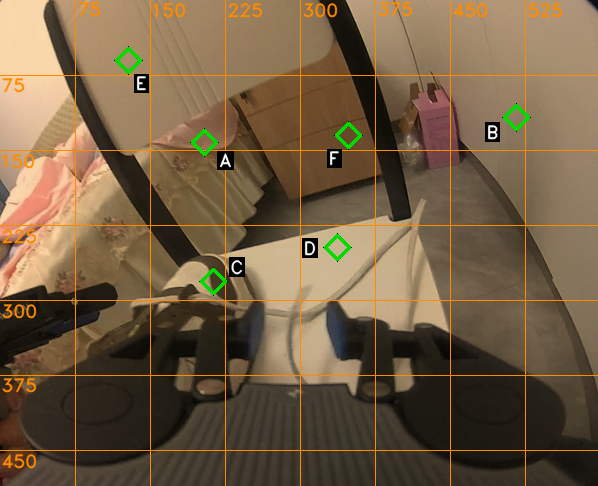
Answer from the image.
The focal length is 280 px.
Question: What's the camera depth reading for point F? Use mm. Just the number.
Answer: 899

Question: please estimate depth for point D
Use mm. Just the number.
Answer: 309

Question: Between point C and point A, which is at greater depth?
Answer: point A

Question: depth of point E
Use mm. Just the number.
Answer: 224

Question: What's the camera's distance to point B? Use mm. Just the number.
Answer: 420

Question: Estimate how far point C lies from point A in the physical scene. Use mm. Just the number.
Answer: 688

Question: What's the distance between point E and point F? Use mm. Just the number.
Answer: 787

